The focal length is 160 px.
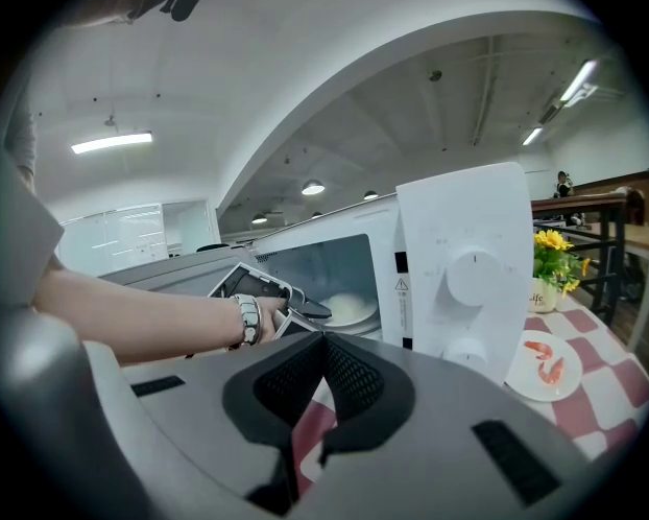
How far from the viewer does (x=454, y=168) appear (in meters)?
3.18

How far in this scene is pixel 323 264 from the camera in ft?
1.77

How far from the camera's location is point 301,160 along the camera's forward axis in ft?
11.33

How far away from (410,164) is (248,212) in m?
5.40

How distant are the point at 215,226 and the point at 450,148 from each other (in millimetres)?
6128

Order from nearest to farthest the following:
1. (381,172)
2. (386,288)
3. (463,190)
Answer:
(463,190) → (386,288) → (381,172)

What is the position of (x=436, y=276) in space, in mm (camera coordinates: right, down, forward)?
(87, 13, 107)

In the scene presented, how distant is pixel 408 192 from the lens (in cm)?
10.6

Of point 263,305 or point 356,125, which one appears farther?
point 356,125

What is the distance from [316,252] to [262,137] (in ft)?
5.64

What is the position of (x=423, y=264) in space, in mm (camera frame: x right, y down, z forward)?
(77, 4, 112)

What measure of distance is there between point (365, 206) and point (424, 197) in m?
0.07

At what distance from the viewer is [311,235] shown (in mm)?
222

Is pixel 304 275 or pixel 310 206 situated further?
pixel 310 206

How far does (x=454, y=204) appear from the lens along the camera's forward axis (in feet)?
0.29

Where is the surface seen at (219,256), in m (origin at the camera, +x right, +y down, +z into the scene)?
(-0.214, -0.007, 0.289)

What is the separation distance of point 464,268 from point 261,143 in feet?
6.68

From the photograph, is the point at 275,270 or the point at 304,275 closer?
the point at 275,270

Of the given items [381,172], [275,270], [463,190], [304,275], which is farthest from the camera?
[381,172]

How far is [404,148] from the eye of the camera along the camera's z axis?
3.32 meters

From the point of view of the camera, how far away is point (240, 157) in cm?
183.1

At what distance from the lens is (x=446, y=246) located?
0.321 feet
